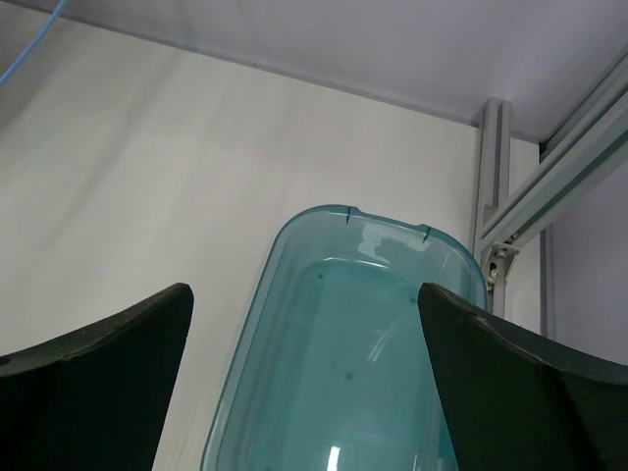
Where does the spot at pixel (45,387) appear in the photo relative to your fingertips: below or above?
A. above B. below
B. below

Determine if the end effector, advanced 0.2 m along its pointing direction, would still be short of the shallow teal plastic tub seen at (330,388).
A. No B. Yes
A. No

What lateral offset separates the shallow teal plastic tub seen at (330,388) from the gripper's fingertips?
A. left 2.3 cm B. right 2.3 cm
B. right 2.3 cm

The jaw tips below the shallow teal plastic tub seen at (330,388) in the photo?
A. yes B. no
B. no

